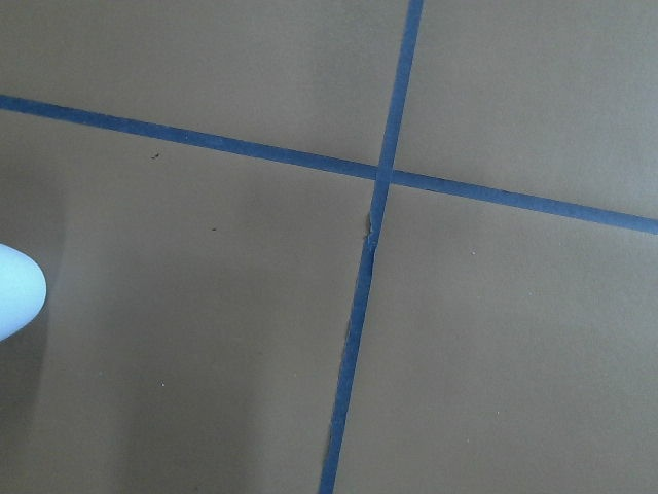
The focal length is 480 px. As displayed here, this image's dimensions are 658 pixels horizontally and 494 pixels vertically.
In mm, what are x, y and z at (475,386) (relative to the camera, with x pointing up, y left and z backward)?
(-100, -103, -337)

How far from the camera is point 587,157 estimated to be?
0.346 m

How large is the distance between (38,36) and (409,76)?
0.863ft

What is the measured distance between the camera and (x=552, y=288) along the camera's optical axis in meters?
0.342

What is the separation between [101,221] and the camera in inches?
12.95

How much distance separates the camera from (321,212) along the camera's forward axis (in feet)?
1.102

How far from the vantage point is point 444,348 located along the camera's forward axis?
337mm

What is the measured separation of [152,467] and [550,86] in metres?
0.390

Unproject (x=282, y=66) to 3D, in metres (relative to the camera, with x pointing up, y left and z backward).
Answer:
(0.127, 0.034, -0.338)

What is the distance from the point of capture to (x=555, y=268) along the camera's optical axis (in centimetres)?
34.2

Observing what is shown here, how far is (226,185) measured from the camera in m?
0.334

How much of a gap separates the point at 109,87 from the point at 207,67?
69 millimetres

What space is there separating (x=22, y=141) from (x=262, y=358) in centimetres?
22.5

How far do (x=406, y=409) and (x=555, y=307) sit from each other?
0.129 metres

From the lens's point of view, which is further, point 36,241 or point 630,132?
point 630,132

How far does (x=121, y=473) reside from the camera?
0.324m

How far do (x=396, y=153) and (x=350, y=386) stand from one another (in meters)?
0.167

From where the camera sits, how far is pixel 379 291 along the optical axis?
33.6 cm

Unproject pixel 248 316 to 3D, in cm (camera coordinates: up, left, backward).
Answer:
(-4.9, 5.7, -33.1)
